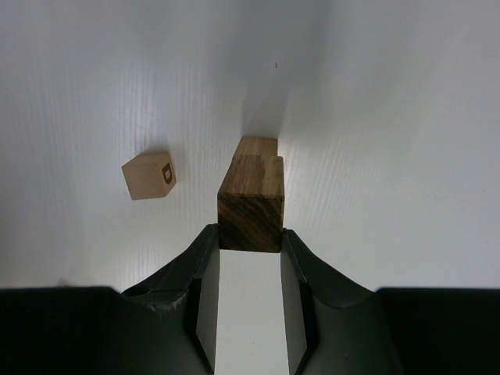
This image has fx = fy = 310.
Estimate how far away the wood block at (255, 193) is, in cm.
13.6
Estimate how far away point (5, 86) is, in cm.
24.6
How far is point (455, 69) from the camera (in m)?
0.221
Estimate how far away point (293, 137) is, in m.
0.250
